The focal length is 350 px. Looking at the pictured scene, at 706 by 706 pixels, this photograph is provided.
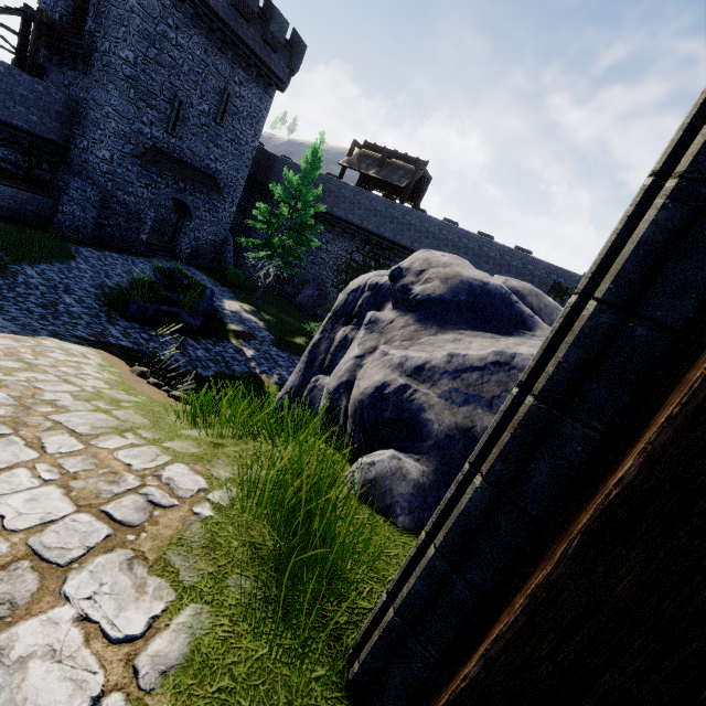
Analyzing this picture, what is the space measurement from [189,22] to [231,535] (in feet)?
88.6

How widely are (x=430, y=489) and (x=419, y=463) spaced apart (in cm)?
21

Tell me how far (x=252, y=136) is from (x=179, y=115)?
5759 mm

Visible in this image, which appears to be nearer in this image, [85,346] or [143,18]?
[85,346]

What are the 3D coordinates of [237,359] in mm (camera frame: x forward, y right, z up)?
(14039, -4585, -241)

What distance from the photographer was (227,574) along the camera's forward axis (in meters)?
1.78

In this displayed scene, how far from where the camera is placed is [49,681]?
119cm

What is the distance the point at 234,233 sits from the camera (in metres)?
32.3

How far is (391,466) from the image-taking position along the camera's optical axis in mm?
2850

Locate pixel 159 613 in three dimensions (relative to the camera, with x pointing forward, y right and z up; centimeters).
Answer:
(151, -83, -112)

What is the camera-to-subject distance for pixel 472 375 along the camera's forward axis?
346 centimetres

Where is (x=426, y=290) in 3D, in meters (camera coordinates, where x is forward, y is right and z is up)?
(4.52, 0.94, 0.80)

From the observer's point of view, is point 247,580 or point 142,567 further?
point 247,580

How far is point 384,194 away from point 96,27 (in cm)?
2014

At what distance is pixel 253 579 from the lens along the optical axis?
1803mm

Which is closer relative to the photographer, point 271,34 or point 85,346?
point 85,346

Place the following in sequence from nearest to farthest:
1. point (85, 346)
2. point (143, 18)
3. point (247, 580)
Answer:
point (247, 580) → point (85, 346) → point (143, 18)

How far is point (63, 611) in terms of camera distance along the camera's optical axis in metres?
1.39

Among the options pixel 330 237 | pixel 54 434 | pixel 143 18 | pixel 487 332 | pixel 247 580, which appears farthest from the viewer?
pixel 330 237

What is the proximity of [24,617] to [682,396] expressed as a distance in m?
2.28

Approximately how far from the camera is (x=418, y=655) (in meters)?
1.40

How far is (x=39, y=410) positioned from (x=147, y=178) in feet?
78.2

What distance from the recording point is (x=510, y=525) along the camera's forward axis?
4.01ft
